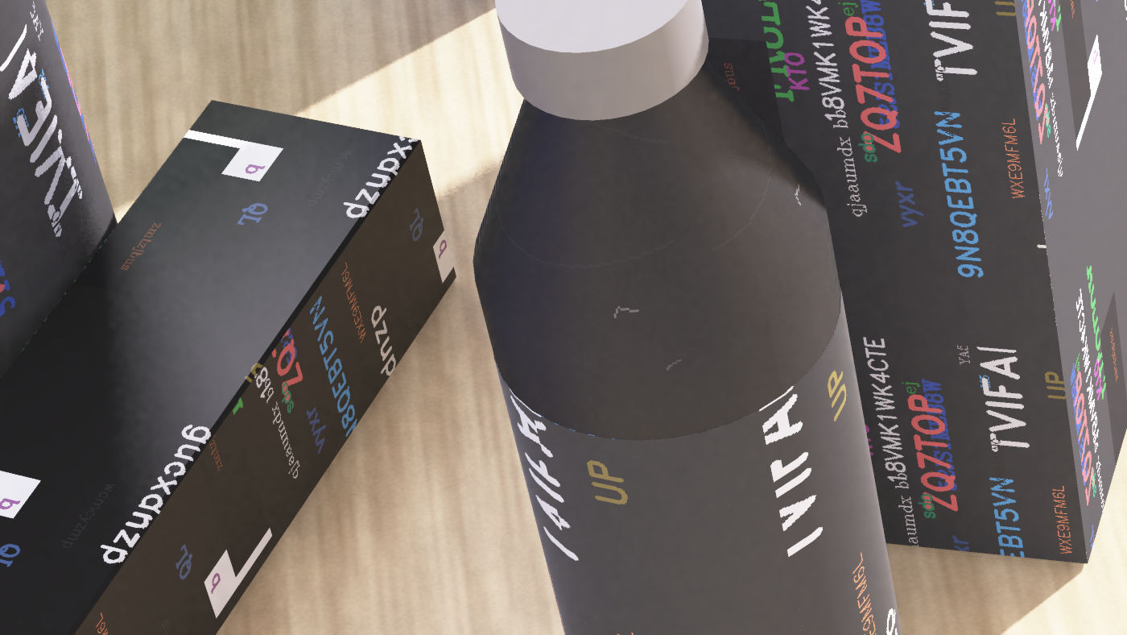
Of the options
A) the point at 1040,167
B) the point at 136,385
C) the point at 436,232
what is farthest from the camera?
the point at 436,232

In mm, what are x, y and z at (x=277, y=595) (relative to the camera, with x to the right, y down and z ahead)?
(-53, 51, 781)

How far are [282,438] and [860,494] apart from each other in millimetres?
141

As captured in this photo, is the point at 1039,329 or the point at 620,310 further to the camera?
the point at 1039,329

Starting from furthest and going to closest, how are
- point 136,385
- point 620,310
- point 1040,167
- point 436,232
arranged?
point 436,232, point 136,385, point 1040,167, point 620,310

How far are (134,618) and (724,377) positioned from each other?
150mm

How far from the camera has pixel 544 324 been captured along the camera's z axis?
64.5 cm

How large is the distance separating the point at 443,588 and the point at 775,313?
0.150 m

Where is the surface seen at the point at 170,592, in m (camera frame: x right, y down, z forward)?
(-0.070, 0.049, 0.758)

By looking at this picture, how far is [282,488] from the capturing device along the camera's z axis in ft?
2.586

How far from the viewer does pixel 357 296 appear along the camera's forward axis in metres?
0.800

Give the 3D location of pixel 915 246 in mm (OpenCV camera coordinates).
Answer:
(59, -12, 709)

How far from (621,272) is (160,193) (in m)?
0.196

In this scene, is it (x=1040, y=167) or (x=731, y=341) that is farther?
(x=1040, y=167)

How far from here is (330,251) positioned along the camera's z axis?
31.16 inches

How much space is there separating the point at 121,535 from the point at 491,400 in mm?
93

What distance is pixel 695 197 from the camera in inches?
24.99

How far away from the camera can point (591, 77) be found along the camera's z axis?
0.620m

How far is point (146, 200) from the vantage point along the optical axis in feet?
2.662

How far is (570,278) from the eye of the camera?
2.100 ft

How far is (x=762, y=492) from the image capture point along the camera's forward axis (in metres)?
0.664

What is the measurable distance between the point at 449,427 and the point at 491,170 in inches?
2.88

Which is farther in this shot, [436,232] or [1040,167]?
[436,232]
